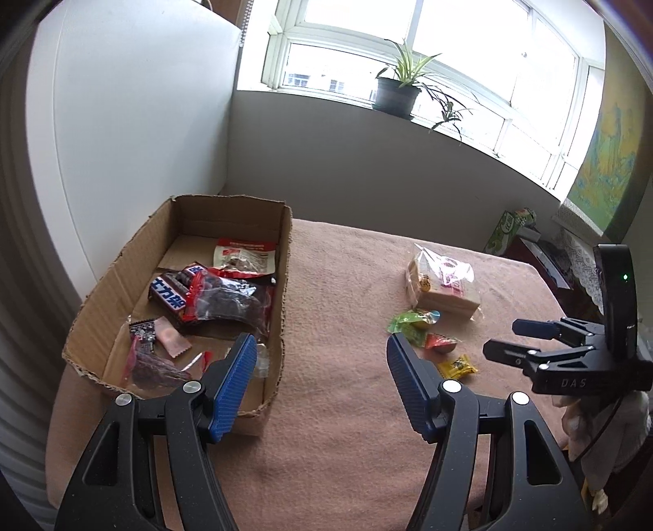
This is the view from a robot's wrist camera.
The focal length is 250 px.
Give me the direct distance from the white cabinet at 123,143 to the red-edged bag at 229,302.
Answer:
Roughly 26.2 cm in a straight line.
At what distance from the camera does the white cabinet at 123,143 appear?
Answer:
Around 21.7 cm.
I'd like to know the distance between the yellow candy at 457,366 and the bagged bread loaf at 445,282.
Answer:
Around 11.3 cm, point to point.
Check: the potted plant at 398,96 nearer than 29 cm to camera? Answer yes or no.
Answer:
no
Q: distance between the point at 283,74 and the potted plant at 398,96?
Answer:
About 88.9 cm apart.
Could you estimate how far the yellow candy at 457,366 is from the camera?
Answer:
Close to 23.3 cm.
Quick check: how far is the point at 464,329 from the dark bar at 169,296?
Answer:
Roughly 35.3 cm.
